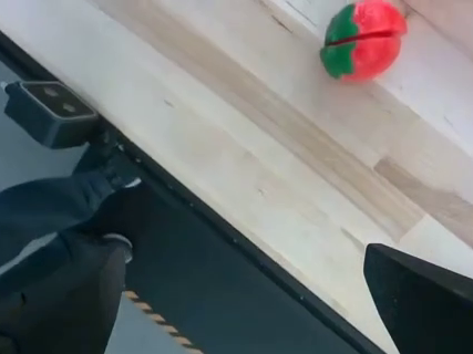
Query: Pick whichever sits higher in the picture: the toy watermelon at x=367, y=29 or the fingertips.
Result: the toy watermelon at x=367, y=29
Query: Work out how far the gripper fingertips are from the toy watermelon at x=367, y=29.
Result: approx. 15.3 cm
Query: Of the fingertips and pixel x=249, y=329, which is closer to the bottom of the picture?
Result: pixel x=249, y=329
